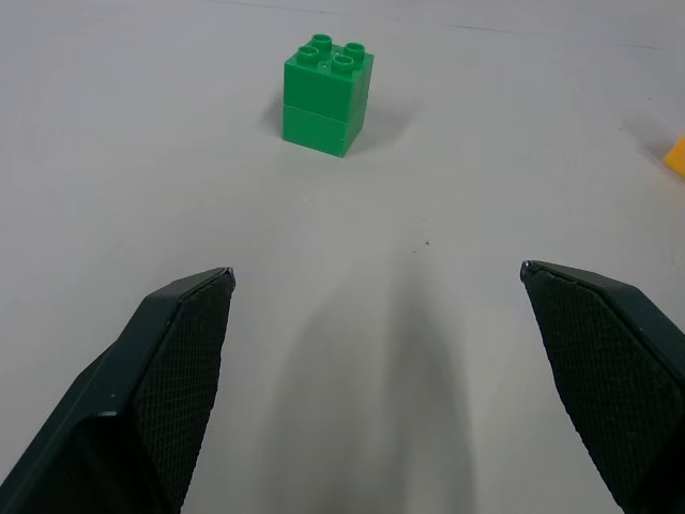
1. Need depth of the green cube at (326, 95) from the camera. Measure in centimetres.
About 18.7 centimetres.
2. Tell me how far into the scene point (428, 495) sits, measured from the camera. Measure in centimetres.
11.2 centimetres from the camera.
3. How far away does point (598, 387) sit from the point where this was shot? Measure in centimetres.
7.2 centimetres.
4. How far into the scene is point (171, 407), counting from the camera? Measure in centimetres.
Around 6.5 centimetres.
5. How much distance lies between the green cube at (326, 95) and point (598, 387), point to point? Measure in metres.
That's roughly 0.157 metres.
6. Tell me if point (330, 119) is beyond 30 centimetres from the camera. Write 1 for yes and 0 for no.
0
